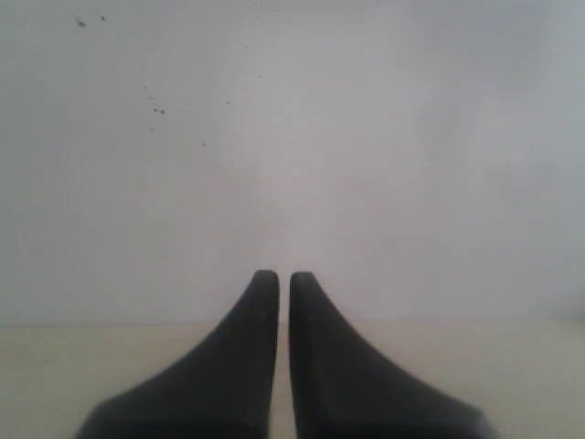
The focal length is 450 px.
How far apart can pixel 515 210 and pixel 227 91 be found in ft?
1.64

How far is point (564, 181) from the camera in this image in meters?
0.75

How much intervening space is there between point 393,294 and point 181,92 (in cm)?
44.6

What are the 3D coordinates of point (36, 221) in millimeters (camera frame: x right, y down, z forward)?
(-314, 28, 560)

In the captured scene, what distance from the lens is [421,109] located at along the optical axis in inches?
25.73

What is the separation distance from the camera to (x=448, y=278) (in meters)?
0.74

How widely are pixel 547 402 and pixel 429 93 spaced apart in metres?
0.45

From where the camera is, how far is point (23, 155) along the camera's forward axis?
0.54 meters

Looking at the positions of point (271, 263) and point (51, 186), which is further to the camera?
point (271, 263)

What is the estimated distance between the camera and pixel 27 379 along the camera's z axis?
49.5cm

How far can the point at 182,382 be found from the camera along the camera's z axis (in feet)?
0.21

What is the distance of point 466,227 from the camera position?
721 mm

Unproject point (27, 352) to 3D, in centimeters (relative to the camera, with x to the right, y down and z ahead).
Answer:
(-31.4, 18.3, 54.3)

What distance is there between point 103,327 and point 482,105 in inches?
24.82

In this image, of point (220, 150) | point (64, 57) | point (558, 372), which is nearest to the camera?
point (64, 57)

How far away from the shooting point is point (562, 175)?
0.74 metres

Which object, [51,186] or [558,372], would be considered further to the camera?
[558,372]

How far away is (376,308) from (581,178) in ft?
1.34

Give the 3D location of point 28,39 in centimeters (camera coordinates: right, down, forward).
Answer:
(-29.4, -17.9, 51.0)

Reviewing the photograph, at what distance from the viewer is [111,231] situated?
591 mm

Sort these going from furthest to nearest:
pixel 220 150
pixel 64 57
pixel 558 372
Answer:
pixel 558 372 > pixel 220 150 > pixel 64 57

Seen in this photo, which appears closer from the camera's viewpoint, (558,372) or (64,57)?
(64,57)

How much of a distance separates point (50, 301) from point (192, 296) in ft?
0.59
